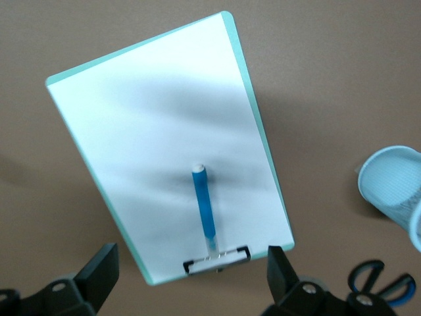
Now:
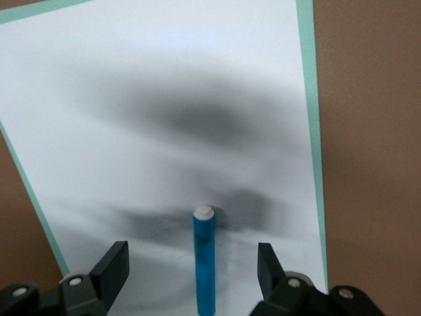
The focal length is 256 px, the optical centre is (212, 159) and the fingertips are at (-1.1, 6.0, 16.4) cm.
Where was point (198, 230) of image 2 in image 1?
[196, 179]
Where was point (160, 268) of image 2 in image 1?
[176, 209]
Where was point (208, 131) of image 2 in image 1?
[193, 118]
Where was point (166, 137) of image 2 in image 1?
[169, 124]
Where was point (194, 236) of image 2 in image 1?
[194, 184]
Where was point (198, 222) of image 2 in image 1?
[195, 175]
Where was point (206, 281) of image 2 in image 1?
[206, 212]
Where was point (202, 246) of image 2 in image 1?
[200, 190]
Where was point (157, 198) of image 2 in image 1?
[169, 163]
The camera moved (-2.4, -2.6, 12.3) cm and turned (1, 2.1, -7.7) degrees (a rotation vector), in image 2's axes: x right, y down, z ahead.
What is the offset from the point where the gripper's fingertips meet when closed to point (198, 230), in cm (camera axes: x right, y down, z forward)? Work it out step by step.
Same point in image 1: (196, 179)
Lens distortion: small
Without the rotation = (196, 179) rotated by (-1, -2.1, 7.7) degrees = (184, 181)
Parallax in y = 181 - 230 = -49 px
Pixels from centre = 181 - 159 = 22 px
Depth = (focal length * move down - pixels from centre * move ahead) / parallax = (256 * (-2.6) - 22 * 12.3) / (-49) = (-665.6 - 270.6) / (-49) = -936.2 / (-49) = 19.1 cm
Right of the camera = (x - centre x) * depth / focal length = (198 - 212) * 19.1 / 256 = -1.0 cm
Down from the camera = (y - centre y) * depth / focal length = (230 - 159) * 19.1 / 256 = 5.3 cm
Offset = (right, down, depth) - fingertips = (-1.0, 5.3, 19.1) - (-1.1, 6.0, 16.4) = (0.1, -0.7, 2.7) cm
Between the fingers? no
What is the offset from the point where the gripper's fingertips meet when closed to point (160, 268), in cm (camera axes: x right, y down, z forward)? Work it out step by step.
Same point in image 1: (176, 209)
Lens distortion: small
Without the rotation = (176, 209) rotated by (-1, -2.1, 7.7) degrees = (160, 208)
Parallax in y = 208 - 268 = -60 px
Pixels from centre = 208 - 159 = 49 px
Depth = (focal length * move down - pixels from centre * move ahead) / parallax = (256 * (-2.6) - 49 * 12.3) / (-60) = (-665.6 - 602.7) / (-60) = -1268.3 / (-60) = 21.1 cm
Right of the camera ≈ -4.3 cm
Down from the camera ≈ 9.2 cm
Offset = (right, down, depth) - fingertips = (-4.3, 9.2, 21.1) - (-1.1, 6.0, 16.4) = (-3.2, 3.2, 4.7) cm
Between the fingers? no
